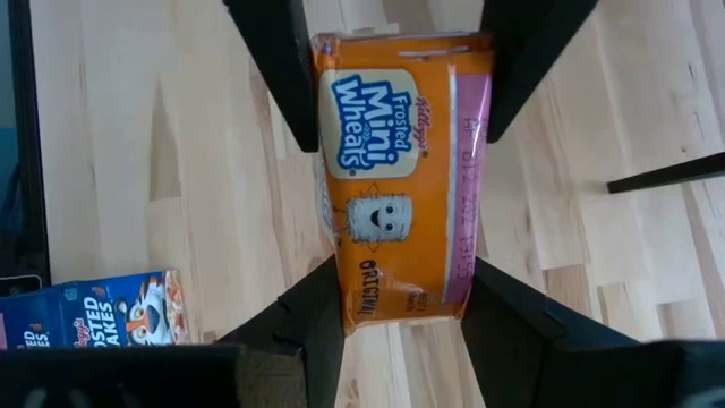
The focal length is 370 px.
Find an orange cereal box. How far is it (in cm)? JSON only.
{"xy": [403, 85], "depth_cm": 7.5}
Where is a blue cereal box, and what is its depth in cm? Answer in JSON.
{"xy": [114, 312], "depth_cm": 25.3}
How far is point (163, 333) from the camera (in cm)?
29.7
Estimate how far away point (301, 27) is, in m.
0.071
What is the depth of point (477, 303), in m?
0.085
